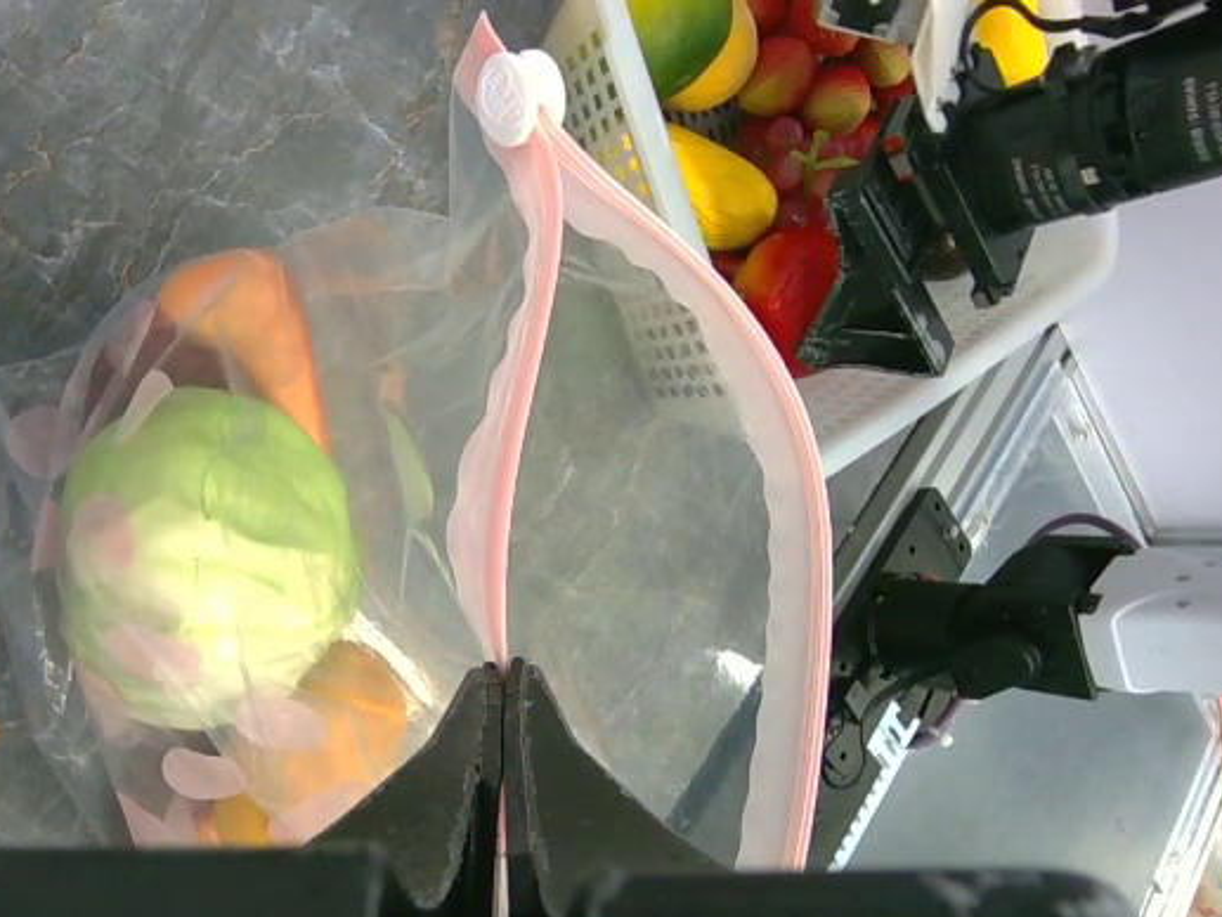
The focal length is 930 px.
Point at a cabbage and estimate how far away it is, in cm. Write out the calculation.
Location: (209, 568)
Opposite edges: (209, 391), (209, 726)
Span in pixels = 726 − 391 = 335 px
Physical span ≈ 9.5 cm
Depth = focal length × physical span ÷ span in pixels = 930 × 9.5 ÷ 335 = 26.4 cm
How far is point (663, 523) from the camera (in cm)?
51.0
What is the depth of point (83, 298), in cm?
35.1
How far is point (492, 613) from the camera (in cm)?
14.8
